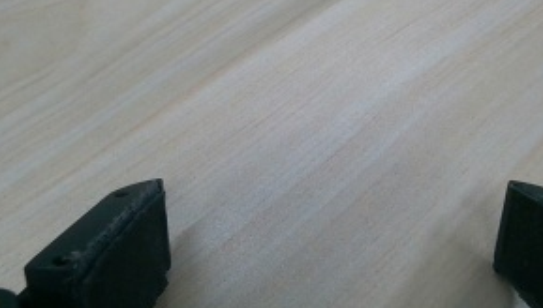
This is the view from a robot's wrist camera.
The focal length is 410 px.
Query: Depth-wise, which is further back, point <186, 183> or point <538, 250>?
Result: Point <186, 183>.
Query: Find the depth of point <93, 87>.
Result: It's roughly 0.148 meters from the lens.
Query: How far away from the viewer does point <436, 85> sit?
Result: Approximately 0.138 meters.
